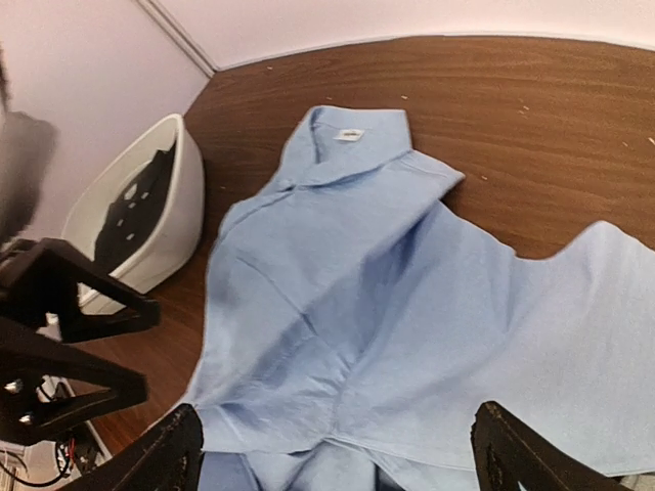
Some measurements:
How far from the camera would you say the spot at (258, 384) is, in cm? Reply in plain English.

Relative to the camera, the spot at (258, 384) sits at a depth of 20.9 cm.

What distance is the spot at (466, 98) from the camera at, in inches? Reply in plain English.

The range from the camera to the spot at (466, 98) is 13.4 in.

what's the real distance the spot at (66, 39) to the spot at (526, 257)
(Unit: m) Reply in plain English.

The Euclidean distance from the spot at (66, 39) to the spot at (526, 257) measures 0.807 m.

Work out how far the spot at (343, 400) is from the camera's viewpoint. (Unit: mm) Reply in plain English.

The z-distance from the camera to the spot at (343, 400) is 218 mm.

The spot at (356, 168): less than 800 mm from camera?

yes

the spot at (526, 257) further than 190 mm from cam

yes

